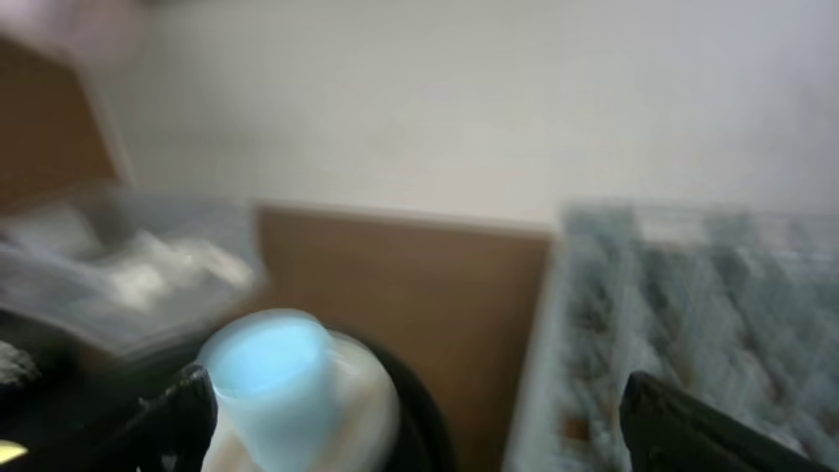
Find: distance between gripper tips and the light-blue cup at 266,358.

24.5cm

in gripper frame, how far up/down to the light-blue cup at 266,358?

13.8cm down

